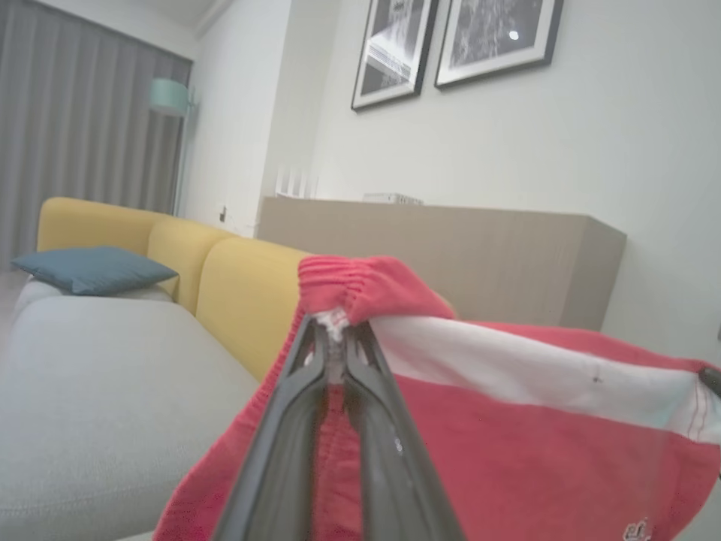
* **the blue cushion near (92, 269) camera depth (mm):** 1411
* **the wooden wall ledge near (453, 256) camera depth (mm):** 970
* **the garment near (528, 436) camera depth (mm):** 140
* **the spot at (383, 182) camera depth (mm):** 1599
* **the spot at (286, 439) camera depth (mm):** 63
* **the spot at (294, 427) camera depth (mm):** 66
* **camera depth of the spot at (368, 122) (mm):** 1723
